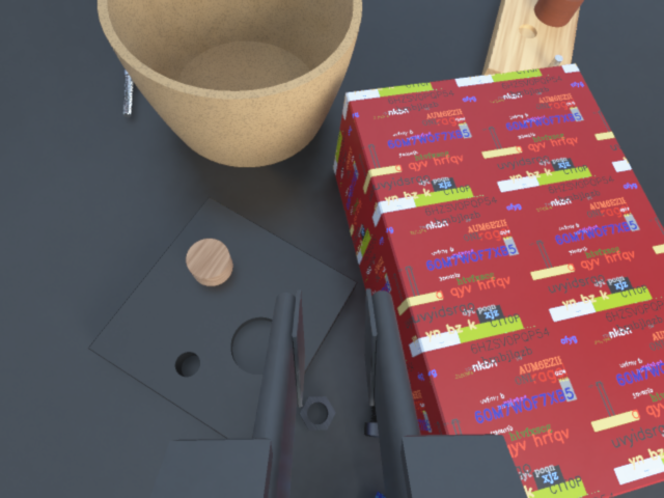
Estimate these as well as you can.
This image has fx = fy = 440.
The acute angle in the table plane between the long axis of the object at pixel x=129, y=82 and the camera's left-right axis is 84°.
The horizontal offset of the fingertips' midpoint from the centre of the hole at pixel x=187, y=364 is 2.5 in.
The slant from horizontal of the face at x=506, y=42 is 0°.
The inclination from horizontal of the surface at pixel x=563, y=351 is 0°.
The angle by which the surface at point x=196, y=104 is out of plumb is 3°.
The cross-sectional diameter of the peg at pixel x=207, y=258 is 0.9 in.
